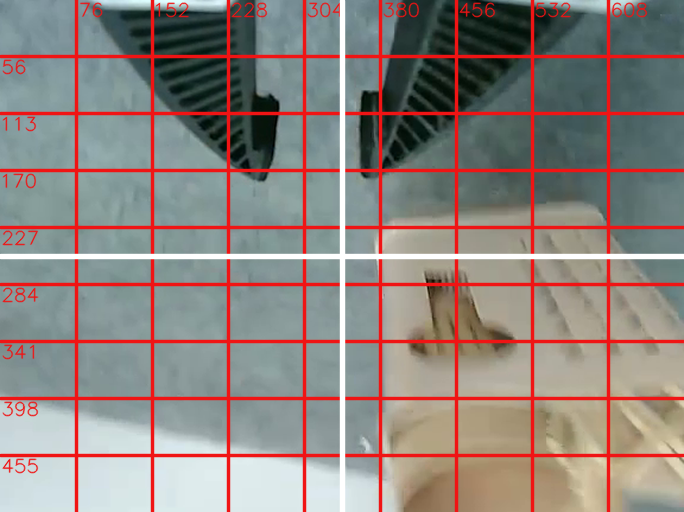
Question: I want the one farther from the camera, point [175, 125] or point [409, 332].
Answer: Point [175, 125]

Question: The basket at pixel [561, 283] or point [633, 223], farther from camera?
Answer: Point [633, 223]

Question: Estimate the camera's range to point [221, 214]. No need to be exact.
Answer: 0.35 m

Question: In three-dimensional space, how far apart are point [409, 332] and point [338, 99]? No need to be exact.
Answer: 0.14 m

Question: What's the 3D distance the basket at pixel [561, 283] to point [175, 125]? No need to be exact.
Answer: 0.23 m

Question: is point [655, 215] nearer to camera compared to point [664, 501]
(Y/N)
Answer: Y

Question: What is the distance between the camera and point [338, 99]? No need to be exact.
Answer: 0.30 m

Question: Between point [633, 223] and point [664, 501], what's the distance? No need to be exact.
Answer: 0.36 m

